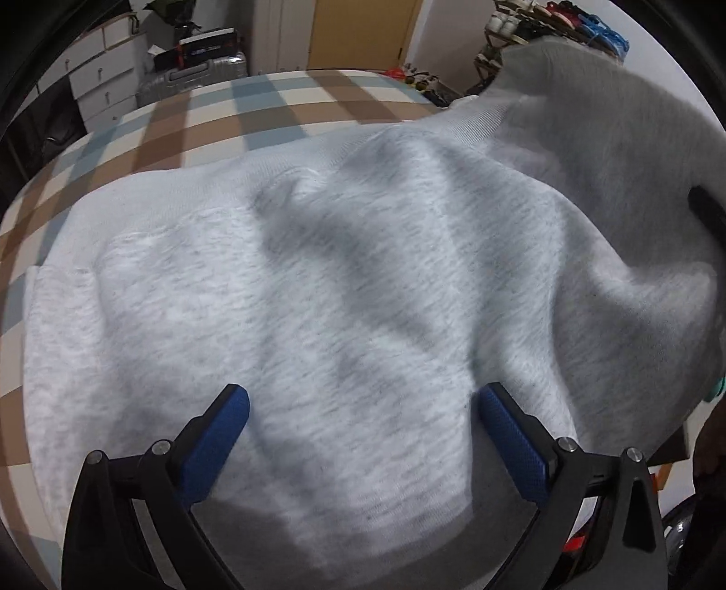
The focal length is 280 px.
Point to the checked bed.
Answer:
(191, 118)

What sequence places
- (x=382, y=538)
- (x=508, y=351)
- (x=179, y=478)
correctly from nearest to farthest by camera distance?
(x=179, y=478), (x=382, y=538), (x=508, y=351)

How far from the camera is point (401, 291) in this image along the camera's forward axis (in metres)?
0.107

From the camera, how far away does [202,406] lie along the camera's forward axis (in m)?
0.100

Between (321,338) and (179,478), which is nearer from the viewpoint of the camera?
(179,478)

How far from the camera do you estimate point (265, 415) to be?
0.316 ft

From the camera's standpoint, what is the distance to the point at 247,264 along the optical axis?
12.9 centimetres

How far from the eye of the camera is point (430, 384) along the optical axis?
0.096m

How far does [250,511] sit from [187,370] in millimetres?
66

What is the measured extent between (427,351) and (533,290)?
55mm

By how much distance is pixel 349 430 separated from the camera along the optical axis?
0.298ft

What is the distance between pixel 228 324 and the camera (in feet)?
0.383

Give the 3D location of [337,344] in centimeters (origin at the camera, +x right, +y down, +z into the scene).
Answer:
(-0.9, 1.6, 10.6)

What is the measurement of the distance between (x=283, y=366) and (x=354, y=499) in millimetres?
57

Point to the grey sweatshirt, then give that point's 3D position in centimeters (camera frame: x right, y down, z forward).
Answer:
(318,295), at (-1.8, -0.3, 11.6)

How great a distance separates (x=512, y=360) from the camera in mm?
100

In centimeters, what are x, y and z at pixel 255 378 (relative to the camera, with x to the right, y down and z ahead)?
(-4.3, 3.1, 10.5)

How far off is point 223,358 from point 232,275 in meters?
0.041

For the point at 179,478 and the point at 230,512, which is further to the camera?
the point at 230,512
